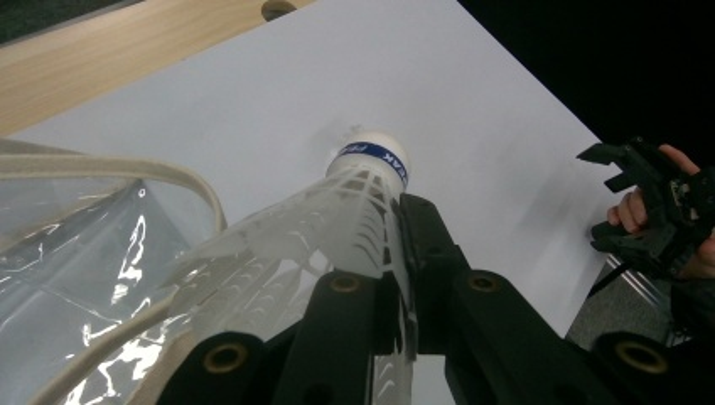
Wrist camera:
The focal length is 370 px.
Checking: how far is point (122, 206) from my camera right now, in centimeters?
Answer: 31.3 cm
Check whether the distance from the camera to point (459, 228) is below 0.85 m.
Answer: Yes
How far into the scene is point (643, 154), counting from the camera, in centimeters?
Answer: 37.1 cm
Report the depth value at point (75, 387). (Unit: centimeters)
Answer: 26.6 cm
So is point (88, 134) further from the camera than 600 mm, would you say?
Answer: No
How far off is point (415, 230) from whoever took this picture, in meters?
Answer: 0.091 m
